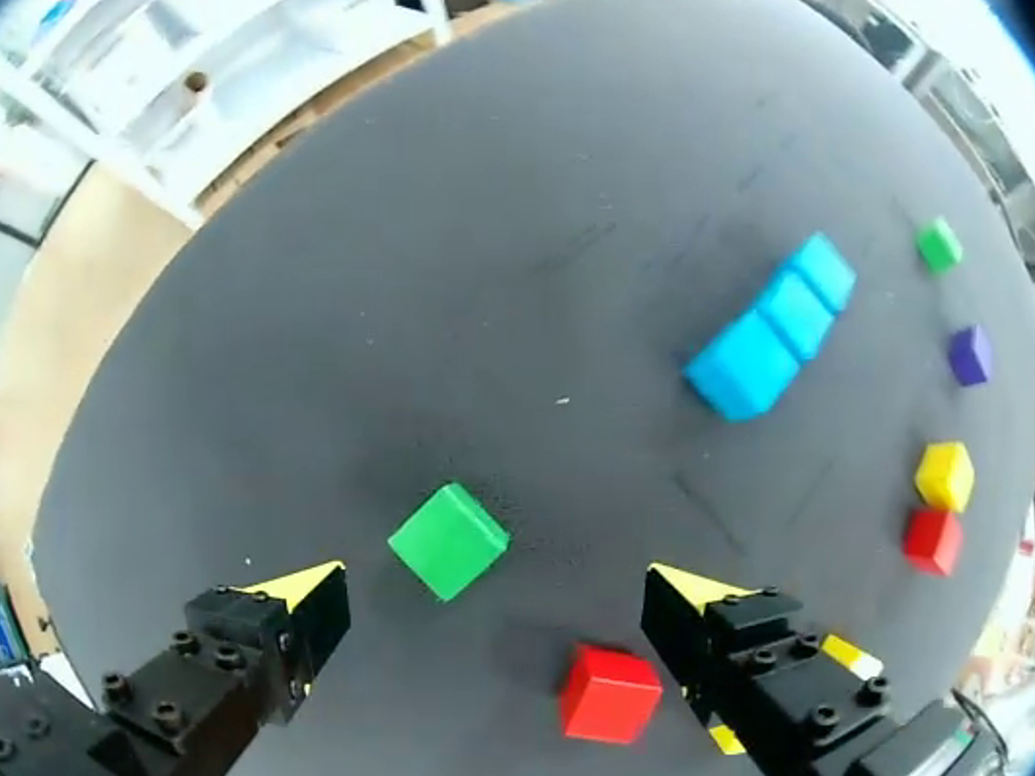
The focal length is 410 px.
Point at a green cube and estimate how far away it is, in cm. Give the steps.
Pixel: (451, 543)
Opposite edges: (419, 509), (481, 574)
Size in the image = sqrt((481 - 419)**2 + (574 - 509)**2) = 90 px
Real size ~ 3.1 cm
Depth = focal length * real size / size in the image = 410 * 3.1 / 90 = 14.1 cm
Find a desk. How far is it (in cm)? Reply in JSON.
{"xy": [439, 295], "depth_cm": 17.6}
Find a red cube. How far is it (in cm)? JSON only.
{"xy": [611, 693], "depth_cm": 12.5}
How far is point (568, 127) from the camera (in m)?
0.182
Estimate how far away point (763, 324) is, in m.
0.136
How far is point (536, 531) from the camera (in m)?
0.163
